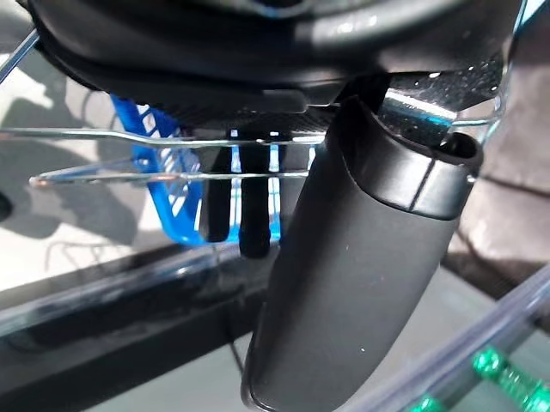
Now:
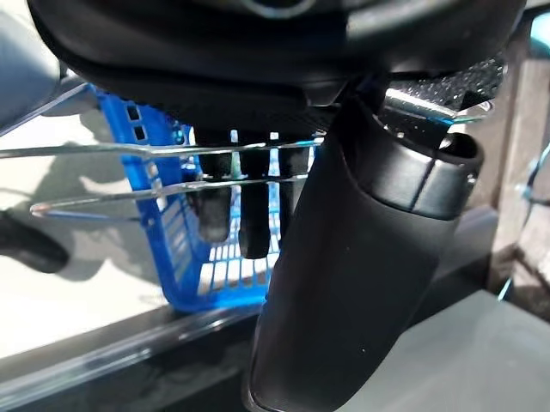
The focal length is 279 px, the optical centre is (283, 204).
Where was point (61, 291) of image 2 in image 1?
[6, 240]
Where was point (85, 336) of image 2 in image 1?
[35, 283]
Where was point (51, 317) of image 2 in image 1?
out of view
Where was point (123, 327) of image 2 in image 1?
[74, 276]
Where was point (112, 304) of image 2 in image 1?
[62, 254]
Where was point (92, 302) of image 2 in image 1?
[40, 252]
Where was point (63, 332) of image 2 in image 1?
[11, 280]
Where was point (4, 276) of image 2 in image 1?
out of view
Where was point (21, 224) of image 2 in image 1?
out of view
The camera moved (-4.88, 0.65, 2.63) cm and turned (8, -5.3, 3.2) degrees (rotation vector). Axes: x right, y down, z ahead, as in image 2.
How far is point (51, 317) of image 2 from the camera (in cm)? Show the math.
Same point in image 1: out of view, so can't triangulate
Depth ≈ 56.3 cm
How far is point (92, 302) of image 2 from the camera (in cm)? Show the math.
Same point in image 1: (40, 252)
Lens distortion: small
Without the rotation = (40, 252) rotated by (-8, 5.3, -3.2) degrees = (78, 301)
Parallax in x = 78 - 92 = -14 px
Pixels from centre = 78 - 283 = -205 px
Depth = (focal length * move right - pixels from centre * move ahead) / parallax = (279 * (-4.88) - (-205) * 2.63) / (-14) = (-1361.52 - (-539.15)) / (-14) = -822.37 / (-14) = 58.7 cm
